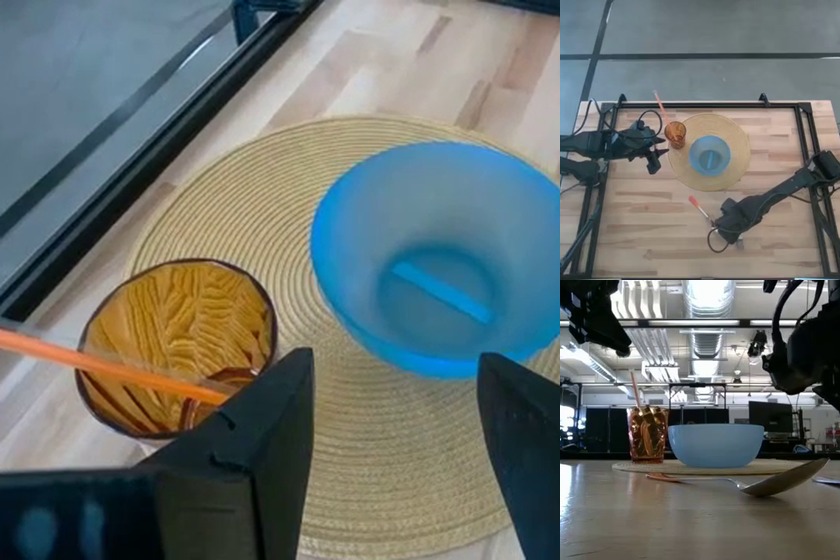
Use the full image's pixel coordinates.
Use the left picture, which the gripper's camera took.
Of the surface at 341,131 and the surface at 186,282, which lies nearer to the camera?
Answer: The surface at 186,282 is closest.
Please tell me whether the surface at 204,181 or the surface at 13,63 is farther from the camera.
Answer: The surface at 13,63, it's more distant.
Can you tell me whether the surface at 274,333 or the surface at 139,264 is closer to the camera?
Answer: Going with the surface at 274,333.
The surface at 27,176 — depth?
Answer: 67.8 in, roughly.
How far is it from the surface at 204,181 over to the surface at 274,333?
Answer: Close to 9.9 in.
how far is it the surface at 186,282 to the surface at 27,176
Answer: Close to 65.9 in.
